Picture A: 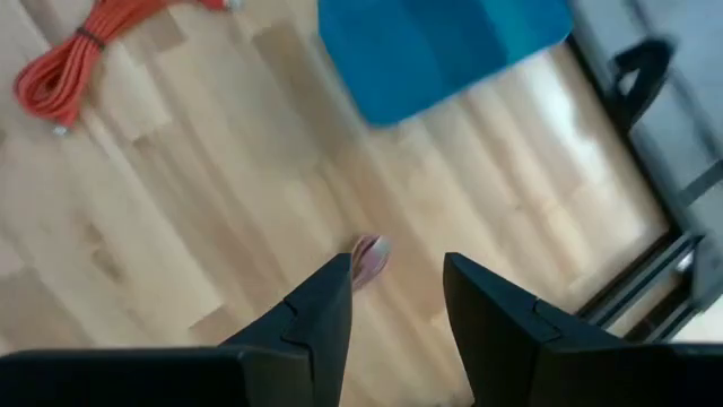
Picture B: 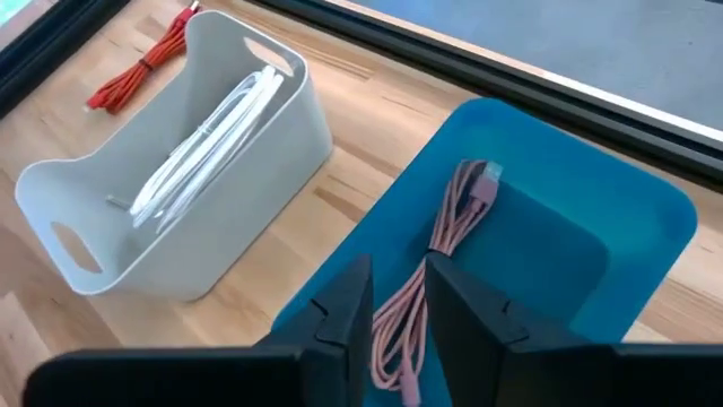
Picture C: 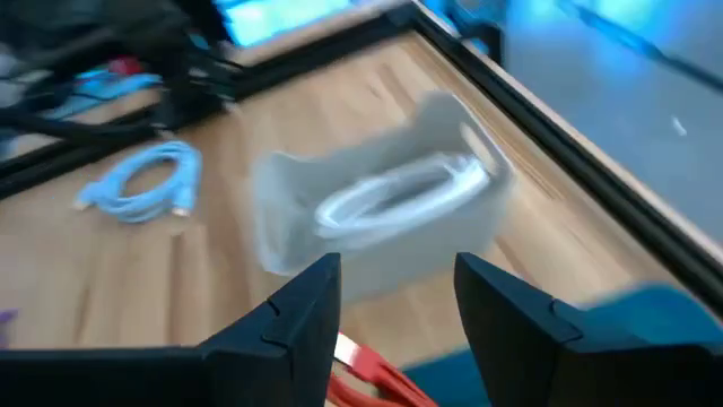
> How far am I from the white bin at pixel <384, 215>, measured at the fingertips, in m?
0.138m
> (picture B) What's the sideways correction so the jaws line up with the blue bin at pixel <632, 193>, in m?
right: 0.126m
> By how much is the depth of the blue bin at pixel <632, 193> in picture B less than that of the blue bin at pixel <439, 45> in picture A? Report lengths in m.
0.151m
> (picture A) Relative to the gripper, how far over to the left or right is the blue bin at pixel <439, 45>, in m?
right: 0.056m
